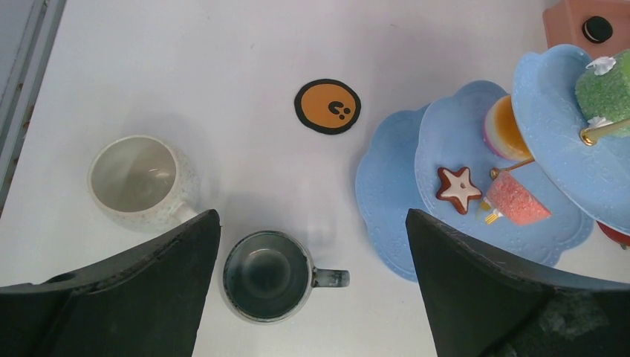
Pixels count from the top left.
Input: With x increasing to the right across the image, is the x-coordinate of the white mug located at 143,180 less than that of the grey-green mug located at 272,275?
Output: Yes.
Input: If someone said the camera shows the white mug located at 143,180 on the gripper's left, would you agree or disagree?
Output: Agree.
Input: Are both of these false from the camera's view: 'the grey-green mug located at 272,275 is right of the gripper' and 'the gripper is left of the grey-green mug located at 272,275'?
Output: Yes.
